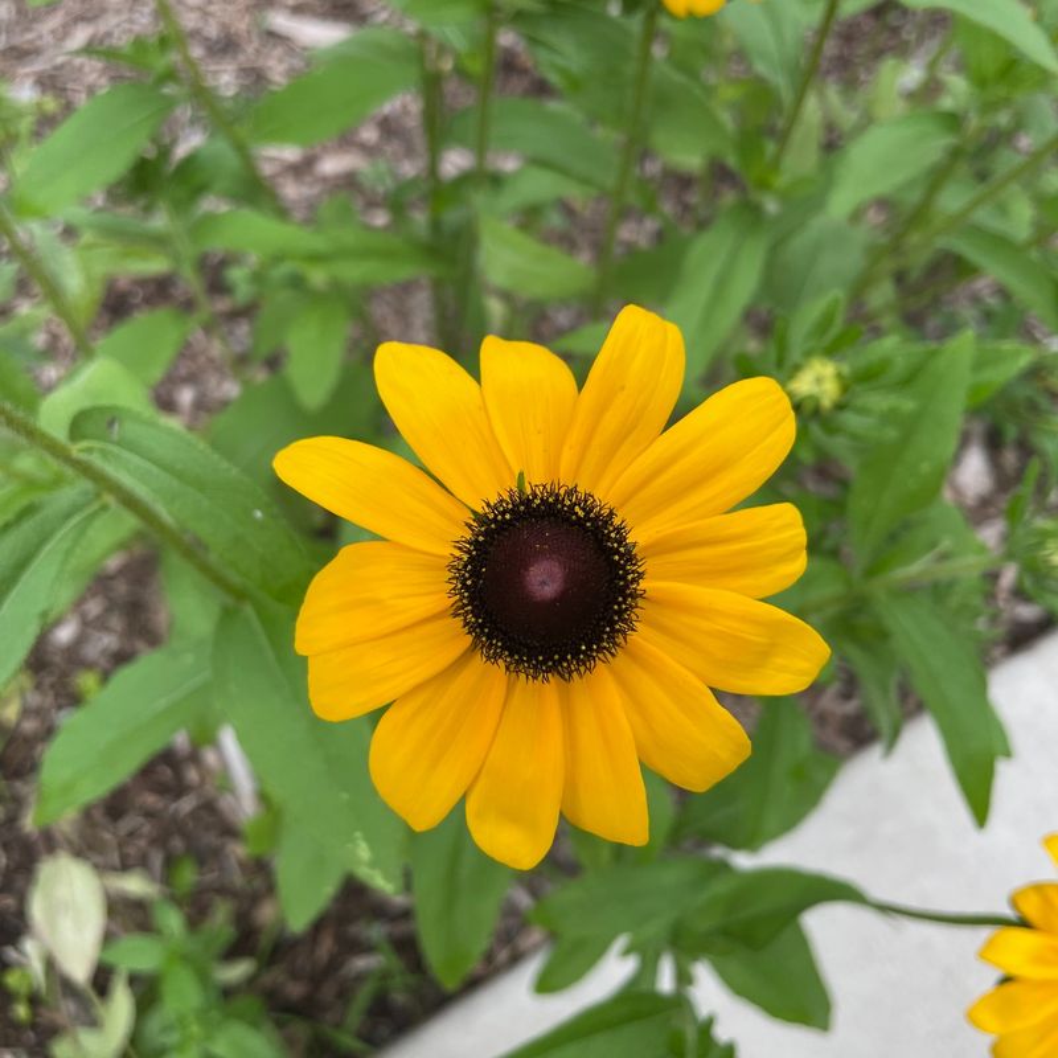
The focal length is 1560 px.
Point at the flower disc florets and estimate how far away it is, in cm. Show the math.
Position in the image: (546, 582)
Endpoints: (512, 489), (581, 675)
Apparent size = √((581 - 512)² + (675 - 489)²) = 198 px
Physical size ≈ 2.3 cm
Depth = focal length · physical size / apparent size = 1560 · 2.3 / 198 = 18.1 cm
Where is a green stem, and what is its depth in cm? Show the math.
Position in the image: (433, 173)
Endpoints: (425, 33), (446, 348)
Apparent size = √((446 - 425)² + (348 - 33)²) = 316 px
Physical size ≈ 5.2 cm
Depth = focal length · physical size / apparent size = 1560 · 5.2 / 316 = 25.7 cm
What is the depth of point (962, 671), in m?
0.206
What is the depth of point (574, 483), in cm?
17.9
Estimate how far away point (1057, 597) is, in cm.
20.2
